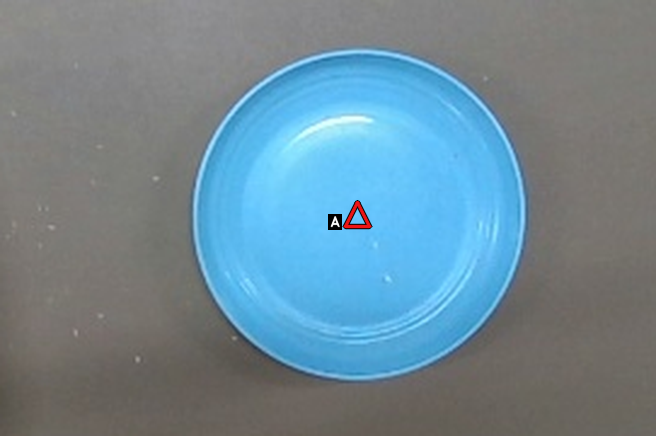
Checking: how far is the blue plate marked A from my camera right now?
58.1 cm
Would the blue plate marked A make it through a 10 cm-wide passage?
no
